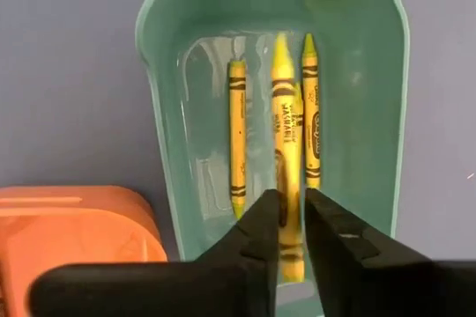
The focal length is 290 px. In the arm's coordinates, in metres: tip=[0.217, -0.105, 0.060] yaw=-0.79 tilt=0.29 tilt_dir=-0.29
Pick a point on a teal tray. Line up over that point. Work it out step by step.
Teal tray: at (195, 33)
Spot straight below the gripper: (253, 170)
Offset right in the image ≈ -0.030 m
Offset up in the image ≈ 0.072 m
Image right, in the arm's axes = (cos(yaw), sin(yaw)) = (cos(-0.79), sin(-0.79)) = (0.704, -0.710)
Image up, in the arm's axes = (-sin(yaw), cos(yaw)) = (0.710, 0.704)
Move = offset right × image right + offset up × image up = -0.030 × (0.704, -0.710) + 0.072 × (0.710, 0.704) = (0.030, 0.072) m
Goal = tip + move = (0.217, -0.105) + (0.030, 0.072) = (0.247, -0.033) m
Length of the move = √(0.030² + 0.072²) = 0.078 m
Lined up before moving (within 0.02 m)? 0.078 ≥ 0.02, so no
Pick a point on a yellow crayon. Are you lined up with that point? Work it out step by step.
Yellow crayon: at (308, 55)
Spot straight below the gripper: (253, 170)
Offset right in the image ≈ 0.029 m
Offset up in the image ≈ 0.062 m
Image right, in the arm's axes = (cos(yaw), sin(yaw)) = (cos(-0.79), sin(-0.79)) = (0.704, -0.710)
Image up, in the arm's axes = (-sin(yaw), cos(yaw)) = (0.710, 0.704)
Move = offset right × image right + offset up × image up = 0.029 × (0.704, -0.710) + 0.062 × (0.710, 0.704) = (0.064, 0.023) m
Goal = tip + move = (0.217, -0.105) + (0.064, 0.023) = (0.281, -0.082) m
Length of the move = √(0.064² + 0.023²) = 0.068 m
Lined up (within 0.02 m)? 0.068 ≥ 0.02, so no
